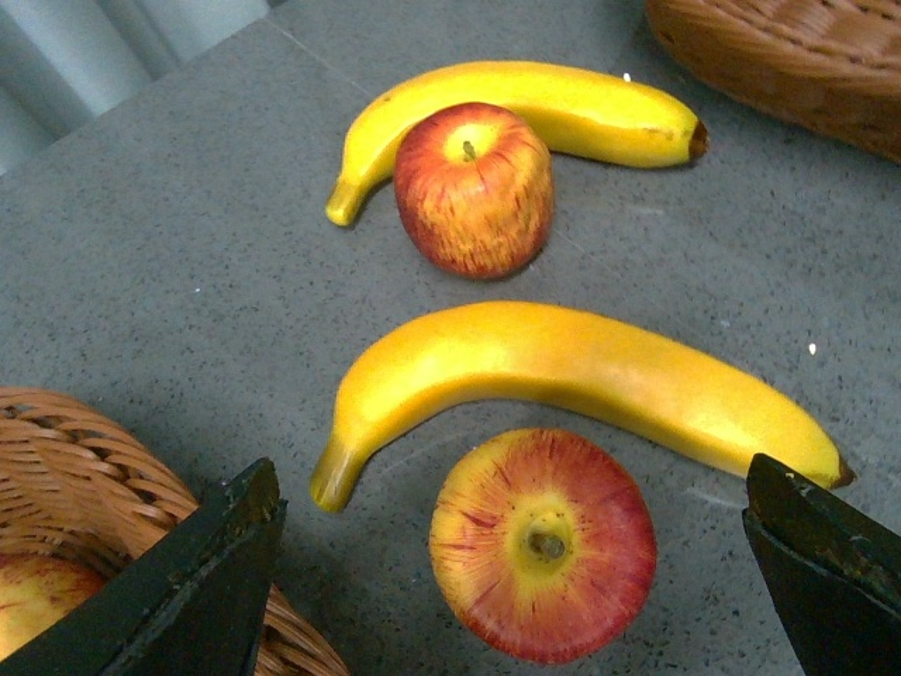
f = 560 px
Teleop here, how wide is the apple @ x=473, y=179 so I can set the jaws in millimeters? A rough figure will do.
Answer: 66 mm
How far apart, point to point, are the banana @ x=599, y=366 and the basket @ x=89, y=499 in millimeters? A rough figure will do.
Answer: 189 mm
